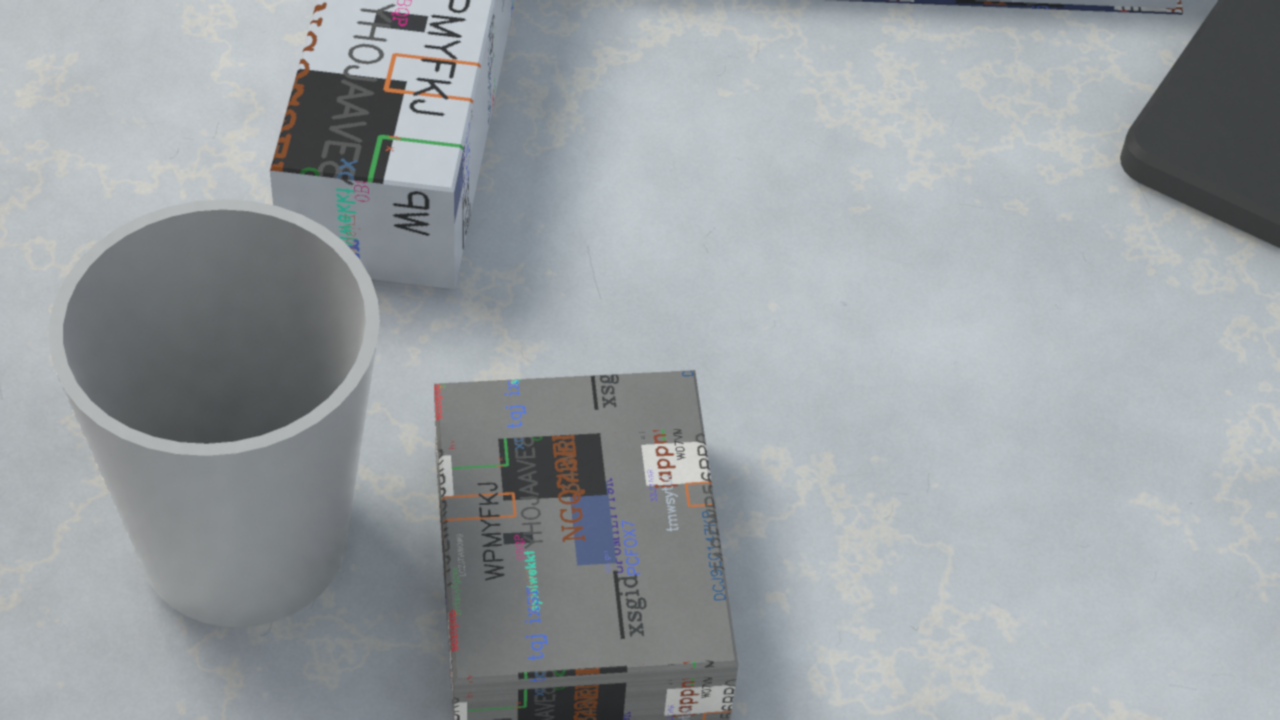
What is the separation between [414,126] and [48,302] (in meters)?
0.10

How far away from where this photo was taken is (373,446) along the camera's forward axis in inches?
24.77

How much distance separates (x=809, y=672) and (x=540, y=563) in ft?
0.23

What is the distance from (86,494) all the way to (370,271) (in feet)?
0.31

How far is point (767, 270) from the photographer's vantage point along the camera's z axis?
67.0 centimetres

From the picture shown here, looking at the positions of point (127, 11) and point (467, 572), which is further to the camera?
point (127, 11)

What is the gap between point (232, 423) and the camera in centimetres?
61.2

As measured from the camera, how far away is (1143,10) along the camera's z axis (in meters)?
0.74

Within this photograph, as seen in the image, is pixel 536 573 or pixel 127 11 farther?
pixel 127 11

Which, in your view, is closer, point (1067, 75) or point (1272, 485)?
point (1272, 485)

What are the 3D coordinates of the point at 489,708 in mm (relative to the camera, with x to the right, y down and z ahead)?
(-33, 77, 567)

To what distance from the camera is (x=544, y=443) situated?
597 mm

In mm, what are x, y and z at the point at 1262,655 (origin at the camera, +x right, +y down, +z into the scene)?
(147, 70, 605)

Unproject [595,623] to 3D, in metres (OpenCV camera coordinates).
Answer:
(-0.010, 0.059, 0.567)

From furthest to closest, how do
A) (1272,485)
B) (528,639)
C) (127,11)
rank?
(127,11), (1272,485), (528,639)

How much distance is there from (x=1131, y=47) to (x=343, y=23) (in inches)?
8.91

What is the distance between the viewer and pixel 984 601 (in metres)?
0.61

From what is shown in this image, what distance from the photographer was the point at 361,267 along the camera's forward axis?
0.56 metres

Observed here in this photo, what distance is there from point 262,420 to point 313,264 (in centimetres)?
5.9

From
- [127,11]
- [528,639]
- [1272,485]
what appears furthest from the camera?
[127,11]

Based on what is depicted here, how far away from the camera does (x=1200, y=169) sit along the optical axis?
68.4 centimetres

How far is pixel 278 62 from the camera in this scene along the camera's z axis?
2.322 feet

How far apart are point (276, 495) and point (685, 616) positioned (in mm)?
95
